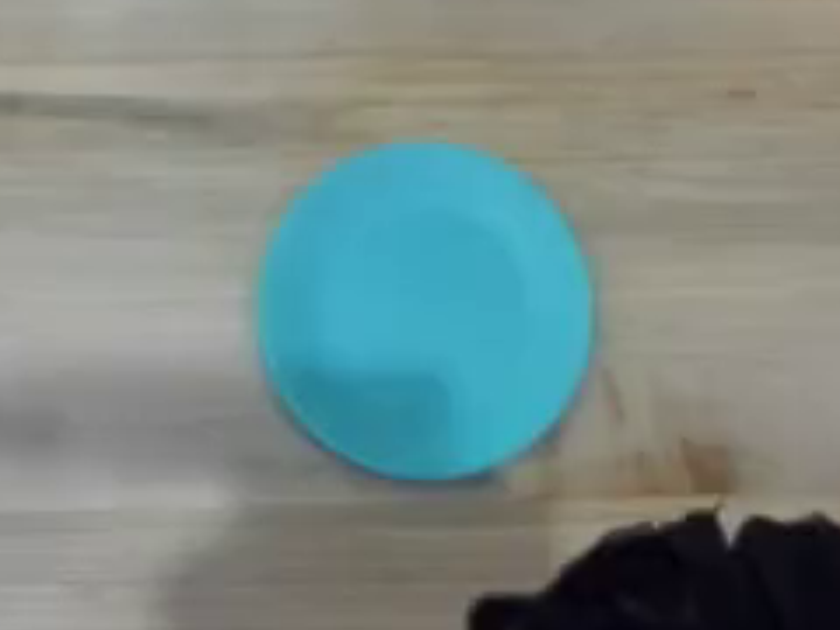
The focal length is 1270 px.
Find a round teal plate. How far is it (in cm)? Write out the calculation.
Position in the image: (421, 309)
Edges: (257, 313), (596, 313)
Size in the image = 596 - 257 = 339 px
Physical size ≈ 11.7 cm
Distance = focal length × physical size / size in the image = 1270 × 11.7 / 339 = 43.8 cm
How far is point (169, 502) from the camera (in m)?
0.421
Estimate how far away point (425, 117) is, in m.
0.443
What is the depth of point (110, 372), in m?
0.419
